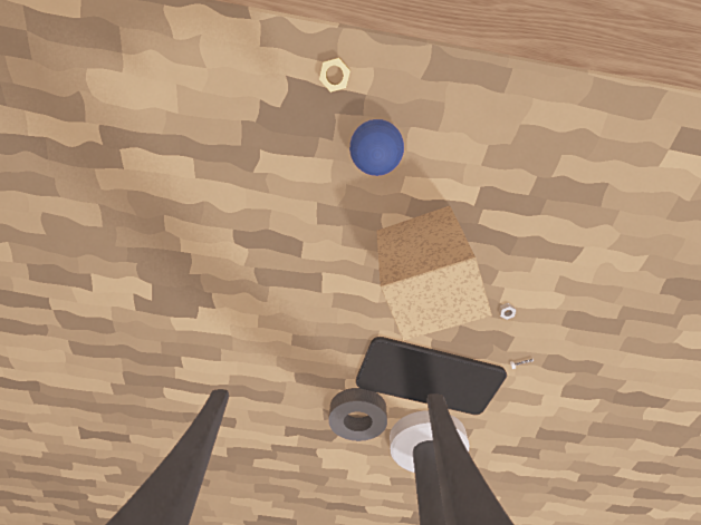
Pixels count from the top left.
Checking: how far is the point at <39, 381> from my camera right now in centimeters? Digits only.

45.3

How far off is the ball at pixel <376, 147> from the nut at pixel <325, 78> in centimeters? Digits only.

6.2

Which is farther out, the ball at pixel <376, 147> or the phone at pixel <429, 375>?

phone

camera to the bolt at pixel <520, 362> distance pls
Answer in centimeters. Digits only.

41.2

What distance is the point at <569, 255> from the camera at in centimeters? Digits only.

35.5

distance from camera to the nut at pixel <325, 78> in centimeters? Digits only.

28.2

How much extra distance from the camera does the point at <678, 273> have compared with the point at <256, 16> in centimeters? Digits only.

8.6

